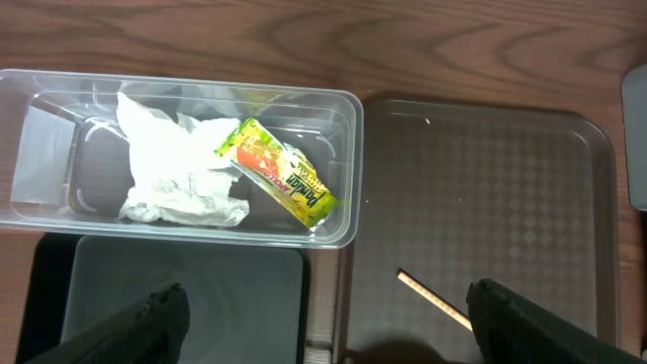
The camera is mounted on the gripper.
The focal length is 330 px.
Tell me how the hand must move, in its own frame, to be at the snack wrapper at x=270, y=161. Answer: left by 2.3 inches, down by 2.4 inches and forward by 10.0 inches
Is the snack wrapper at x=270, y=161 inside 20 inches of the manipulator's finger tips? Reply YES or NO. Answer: YES
